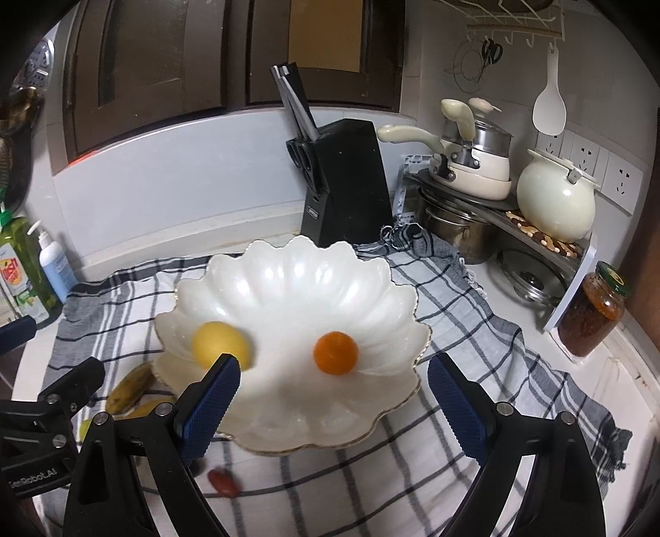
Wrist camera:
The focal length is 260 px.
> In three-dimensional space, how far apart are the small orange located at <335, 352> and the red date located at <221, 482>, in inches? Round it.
7 in.
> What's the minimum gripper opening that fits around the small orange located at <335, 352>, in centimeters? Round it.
5 cm.
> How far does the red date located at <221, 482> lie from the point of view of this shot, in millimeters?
153 mm.
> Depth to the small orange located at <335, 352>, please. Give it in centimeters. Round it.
25 cm.
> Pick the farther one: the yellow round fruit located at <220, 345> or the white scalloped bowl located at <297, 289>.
The white scalloped bowl.
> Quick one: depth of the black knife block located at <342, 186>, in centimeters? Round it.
38 cm.
